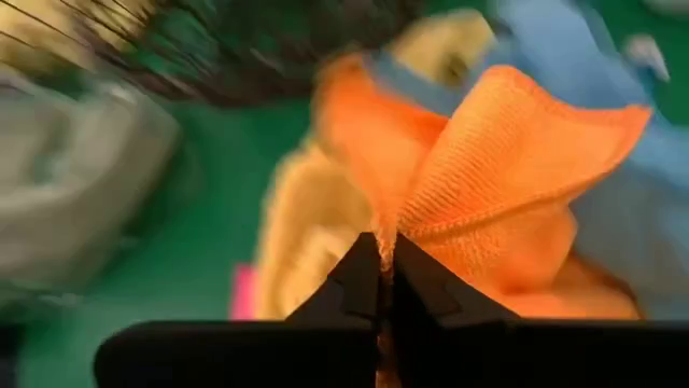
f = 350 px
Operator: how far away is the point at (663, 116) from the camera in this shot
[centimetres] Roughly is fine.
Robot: 21
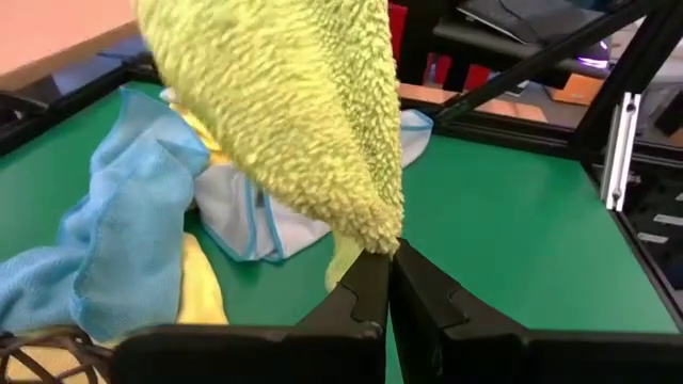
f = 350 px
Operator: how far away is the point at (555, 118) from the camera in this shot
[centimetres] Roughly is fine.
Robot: 58
